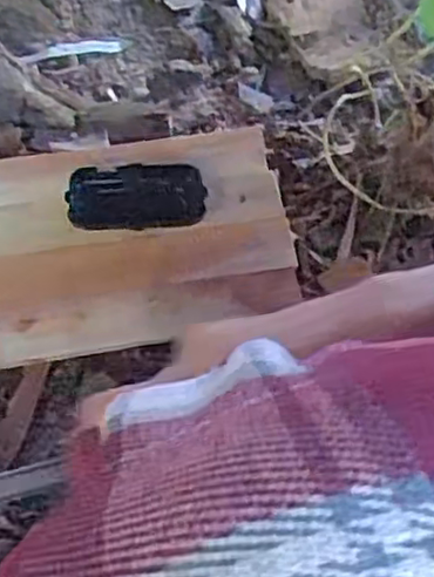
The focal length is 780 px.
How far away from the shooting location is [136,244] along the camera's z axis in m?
0.648

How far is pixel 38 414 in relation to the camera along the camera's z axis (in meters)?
0.651

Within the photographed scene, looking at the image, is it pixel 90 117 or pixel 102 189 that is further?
pixel 90 117

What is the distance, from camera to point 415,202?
2.340 ft

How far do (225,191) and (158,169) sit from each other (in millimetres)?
60

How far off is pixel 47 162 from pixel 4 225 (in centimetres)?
6.5

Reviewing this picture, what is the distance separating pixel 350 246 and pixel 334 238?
2.4 cm

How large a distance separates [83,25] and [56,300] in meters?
0.497

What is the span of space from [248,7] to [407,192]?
43.1 centimetres

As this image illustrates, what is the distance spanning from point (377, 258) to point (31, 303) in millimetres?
316

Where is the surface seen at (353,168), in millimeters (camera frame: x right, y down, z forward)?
(141, -124, 806)

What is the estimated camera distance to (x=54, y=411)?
0.651m

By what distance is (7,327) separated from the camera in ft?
2.021

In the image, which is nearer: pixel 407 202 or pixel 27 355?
pixel 27 355

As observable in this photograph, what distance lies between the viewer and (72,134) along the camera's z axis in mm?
808

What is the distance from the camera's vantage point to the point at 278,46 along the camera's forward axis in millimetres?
968

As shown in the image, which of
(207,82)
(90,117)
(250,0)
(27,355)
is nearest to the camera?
(27,355)

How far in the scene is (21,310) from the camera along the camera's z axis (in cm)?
62.0

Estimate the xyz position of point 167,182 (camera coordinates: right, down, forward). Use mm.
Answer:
(-42, -89, 655)

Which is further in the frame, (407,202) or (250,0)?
(250,0)

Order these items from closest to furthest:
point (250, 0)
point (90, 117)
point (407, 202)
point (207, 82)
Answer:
point (407, 202), point (90, 117), point (207, 82), point (250, 0)

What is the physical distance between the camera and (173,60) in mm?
944

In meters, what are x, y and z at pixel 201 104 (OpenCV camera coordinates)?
(-0.018, -0.203, 0.864)
